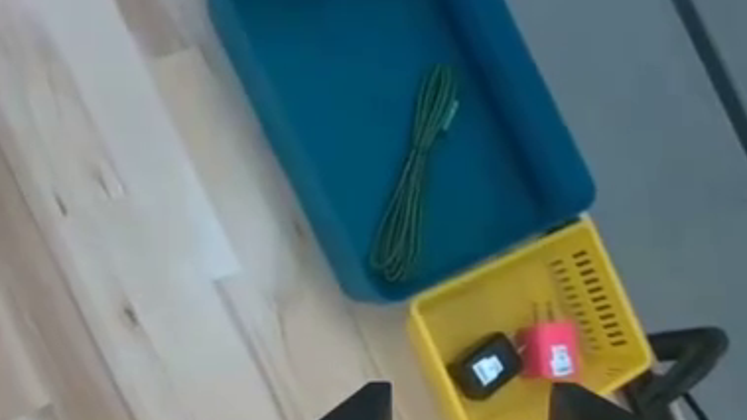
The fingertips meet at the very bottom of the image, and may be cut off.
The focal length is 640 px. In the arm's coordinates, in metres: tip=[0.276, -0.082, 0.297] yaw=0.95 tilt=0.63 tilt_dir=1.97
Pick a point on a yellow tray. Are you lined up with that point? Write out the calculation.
Yellow tray: pixel (598, 302)
Where the gripper would land if lowered straight down: (250, 403)
Error right in the image ≈ 0.240 m
Error up in the image ≈ 0.075 m
Image right, in the arm's axes = (cos(yaw), sin(yaw)) = (cos(0.95), sin(0.95)) = (0.582, 0.813)
Image up, in the arm's axes = (-sin(yaw), cos(yaw)) = (-0.813, 0.582)
Move = error right * image right + error up * image up = 0.240 * (0.582, 0.813) + 0.075 * (-0.813, 0.582) = (0.079, 0.239) m
Goal = tip + move = (0.276, -0.082) + (0.079, 0.239) = (0.355, 0.157) m
Distance to move = sqrt(0.079^2 + 0.239^2) = 0.252 m
Lined up (within 0.02 m)? 0.252 >= 0.02, so no
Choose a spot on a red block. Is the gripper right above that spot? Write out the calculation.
Red block: pixel (548, 353)
Where the gripper would land if lowered straight down: (250, 403)
Error right in the image ≈ 0.198 m
Error up in the image ≈ 0.036 m
Image right, in the arm's axes = (cos(yaw), sin(yaw)) = (cos(0.95), sin(0.95)) = (0.582, 0.813)
Image up, in the arm's axes = (-sin(yaw), cos(yaw)) = (-0.813, 0.582)
Move = error right * image right + error up * image up = 0.198 * (0.582, 0.813) + 0.036 * (-0.813, 0.582) = (0.086, 0.182) m
Goal = tip + move = (0.276, -0.082) + (0.086, 0.182) = (0.362, 0.100) m
Distance to move = sqrt(0.086^2 + 0.182^2) = 0.201 m
Lined up (within 0.02 m)? 0.201 >= 0.02, so no
